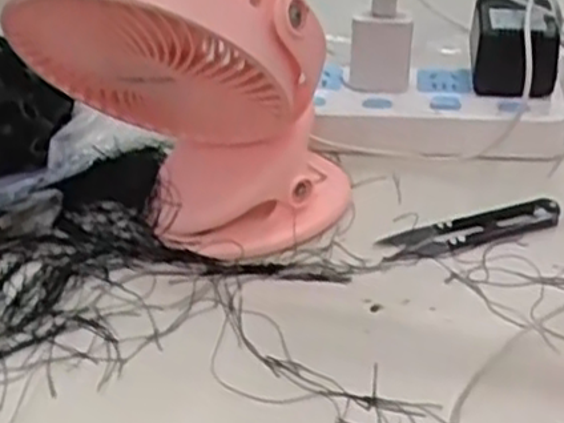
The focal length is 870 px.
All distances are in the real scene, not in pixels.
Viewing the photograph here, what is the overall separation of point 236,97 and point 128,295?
0.364ft

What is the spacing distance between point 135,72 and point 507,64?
0.225 meters

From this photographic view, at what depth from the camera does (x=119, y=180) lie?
505 millimetres

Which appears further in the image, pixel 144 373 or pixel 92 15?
pixel 144 373

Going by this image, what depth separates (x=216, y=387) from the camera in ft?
1.286

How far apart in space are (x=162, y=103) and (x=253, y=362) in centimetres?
13.2

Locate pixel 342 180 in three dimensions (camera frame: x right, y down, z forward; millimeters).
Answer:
(35, -18, 505)

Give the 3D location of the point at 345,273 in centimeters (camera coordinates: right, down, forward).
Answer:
(3.2, 3.2, 44.6)

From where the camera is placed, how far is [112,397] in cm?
39.3

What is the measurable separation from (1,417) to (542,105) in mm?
343

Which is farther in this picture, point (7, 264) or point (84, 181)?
point (84, 181)

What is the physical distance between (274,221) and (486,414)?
0.149 m

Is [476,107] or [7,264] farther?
[476,107]

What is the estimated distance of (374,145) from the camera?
52.1cm

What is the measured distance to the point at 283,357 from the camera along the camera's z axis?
400 millimetres

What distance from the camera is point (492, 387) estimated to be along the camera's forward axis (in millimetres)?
382

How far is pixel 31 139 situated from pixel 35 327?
14.0 cm

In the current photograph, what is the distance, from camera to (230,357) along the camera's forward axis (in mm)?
402

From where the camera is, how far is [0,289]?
0.433 m

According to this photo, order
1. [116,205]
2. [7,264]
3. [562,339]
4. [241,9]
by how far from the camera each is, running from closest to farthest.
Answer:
[241,9] < [562,339] < [7,264] < [116,205]

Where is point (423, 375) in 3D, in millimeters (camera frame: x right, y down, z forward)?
(63, 73, 388)

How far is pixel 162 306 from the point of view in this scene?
0.420 meters

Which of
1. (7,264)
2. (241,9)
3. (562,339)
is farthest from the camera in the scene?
(7,264)
